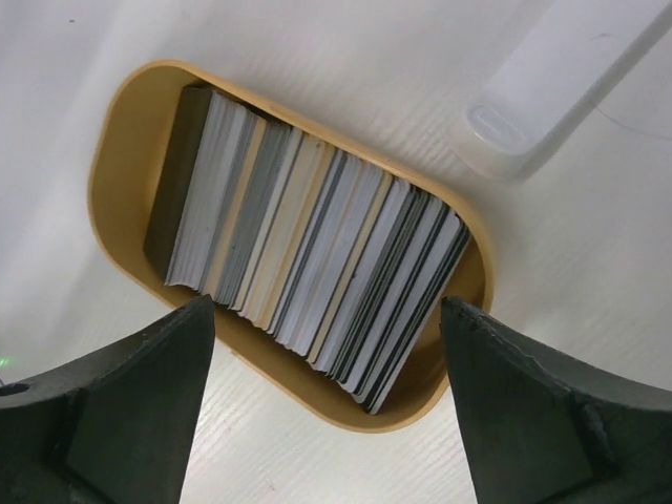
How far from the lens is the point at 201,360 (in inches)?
5.17

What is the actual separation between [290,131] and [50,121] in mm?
200

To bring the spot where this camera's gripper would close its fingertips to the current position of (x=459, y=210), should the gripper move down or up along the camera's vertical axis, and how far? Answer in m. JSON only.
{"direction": "up", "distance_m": 0.031}

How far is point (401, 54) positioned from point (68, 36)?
0.211m

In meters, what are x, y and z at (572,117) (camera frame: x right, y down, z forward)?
(0.085, -0.049, 0.164)

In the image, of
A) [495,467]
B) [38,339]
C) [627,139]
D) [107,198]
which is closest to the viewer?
[495,467]

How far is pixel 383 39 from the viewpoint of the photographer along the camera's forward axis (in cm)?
19.6

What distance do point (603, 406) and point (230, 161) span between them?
161 mm

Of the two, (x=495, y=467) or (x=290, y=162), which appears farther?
(x=290, y=162)

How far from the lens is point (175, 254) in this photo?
20.3cm

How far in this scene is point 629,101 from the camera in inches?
6.43

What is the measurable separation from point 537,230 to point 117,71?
241mm

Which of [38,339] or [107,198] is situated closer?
[107,198]

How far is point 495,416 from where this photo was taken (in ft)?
0.329

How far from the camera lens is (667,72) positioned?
15.8 cm

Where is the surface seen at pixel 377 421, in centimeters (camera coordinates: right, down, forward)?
(1.6, 6.6, 17.7)

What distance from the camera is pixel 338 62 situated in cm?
20.5

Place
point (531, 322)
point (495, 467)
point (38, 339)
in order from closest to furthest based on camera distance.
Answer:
point (495, 467), point (531, 322), point (38, 339)

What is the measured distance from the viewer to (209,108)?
185mm

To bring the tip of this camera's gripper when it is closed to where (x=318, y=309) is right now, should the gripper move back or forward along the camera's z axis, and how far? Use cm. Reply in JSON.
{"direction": "forward", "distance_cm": 3.5}

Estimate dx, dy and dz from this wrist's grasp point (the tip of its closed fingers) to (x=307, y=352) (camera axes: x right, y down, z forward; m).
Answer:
(-0.009, 0.025, 0.040)

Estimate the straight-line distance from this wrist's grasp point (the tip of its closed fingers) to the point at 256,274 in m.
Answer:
0.053

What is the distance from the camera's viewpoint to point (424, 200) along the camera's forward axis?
0.534ft

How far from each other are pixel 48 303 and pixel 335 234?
0.243m

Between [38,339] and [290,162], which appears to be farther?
[38,339]

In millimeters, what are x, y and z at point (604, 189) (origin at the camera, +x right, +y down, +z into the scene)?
(100, -23, 170)

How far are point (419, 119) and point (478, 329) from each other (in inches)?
4.39
